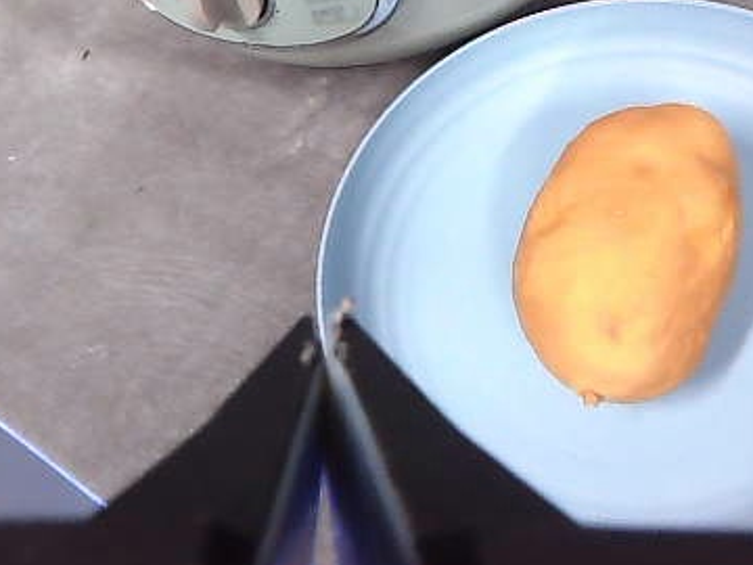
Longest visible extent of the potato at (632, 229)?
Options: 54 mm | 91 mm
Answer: 91 mm
